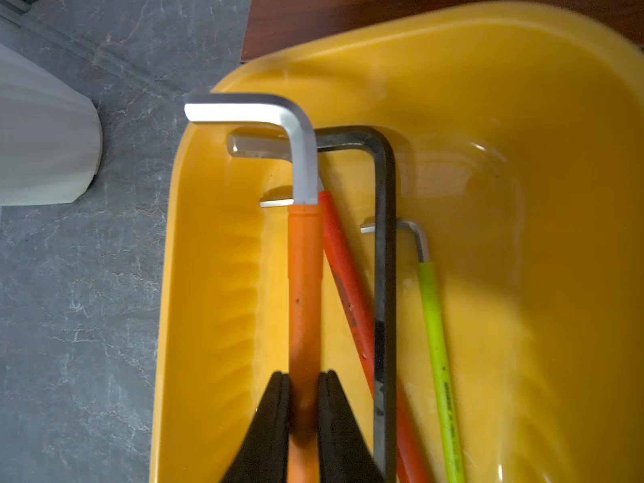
The straight-line distance between the all-black key at (x=384, y=271) and the lime-sleeved key at (x=436, y=335) is 0.038 m.
The straight-line distance between the orange-sleeved key at (x=305, y=292) and the point at (x=537, y=176) is 0.107 m.
The straight-line distance between the red-sleeved key at (x=346, y=292) and the yellow storage box at (x=581, y=125) is 0.101 m.
The straight-line distance between the point at (x=574, y=450) and the point at (x=57, y=302) is 0.411 m.
The straight-line distance between the point at (x=29, y=135) and the point at (x=517, y=190) is 0.316 m.
The straight-line distance between the point at (x=466, y=263) and the point at (x=450, y=314) is 0.024 m.
Relative to the camera, the lime-sleeved key at (x=436, y=335) sits at a depth of 0.133 m.
